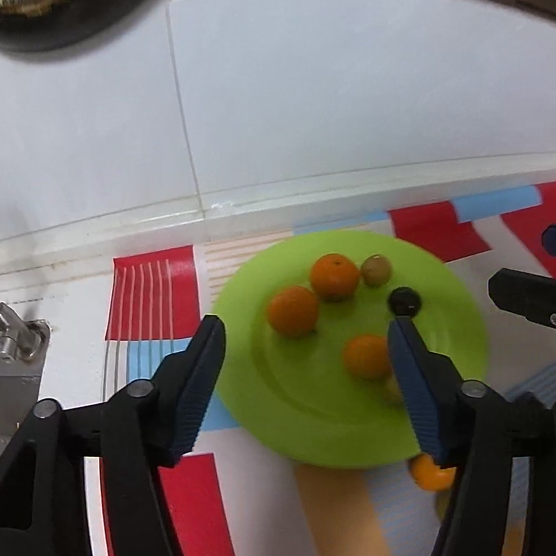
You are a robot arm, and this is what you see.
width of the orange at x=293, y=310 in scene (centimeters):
4
